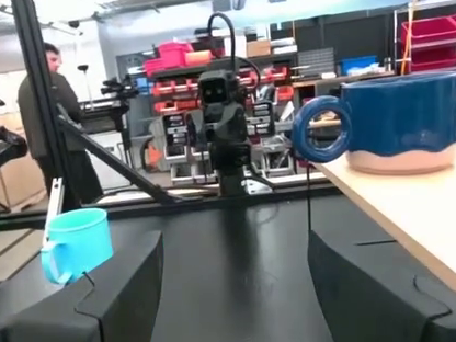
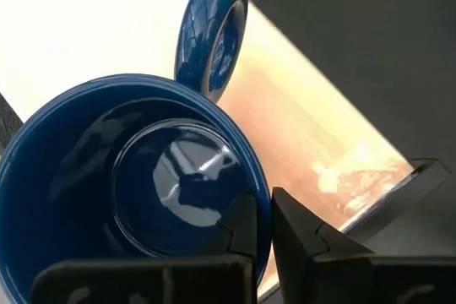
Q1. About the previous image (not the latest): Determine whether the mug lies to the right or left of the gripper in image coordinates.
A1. right

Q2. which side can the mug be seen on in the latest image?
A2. left

